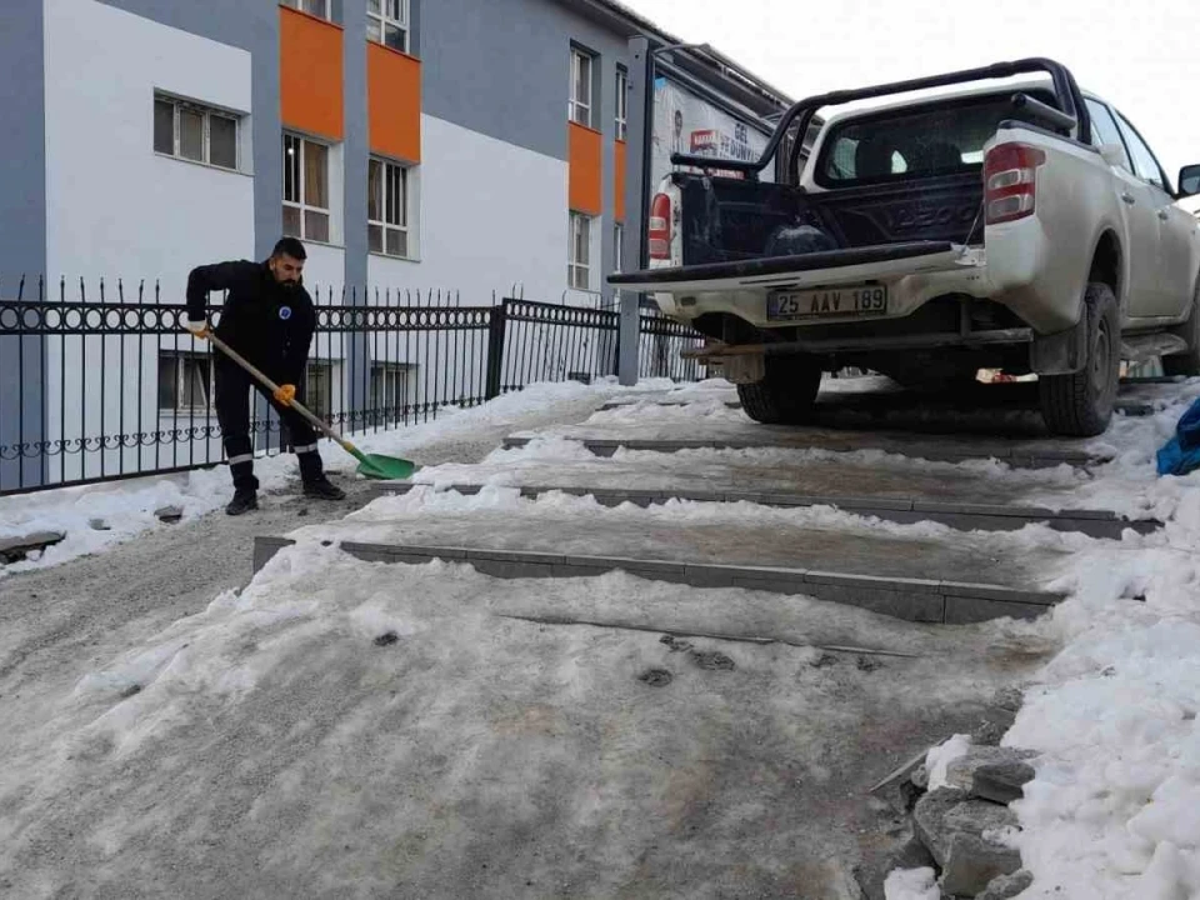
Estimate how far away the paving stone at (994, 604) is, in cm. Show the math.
Endpoints: (944, 606), (1061, 599)
Actual span ≈ 38.7 cm
Span in the image = √((1061 − 944)² + (606 − 599)²) = 117 px
Focal length ≈ 1160 px
Depth = focal length × actual span / span in the image = 1160 × 38.7 / 117 = 383.7 cm
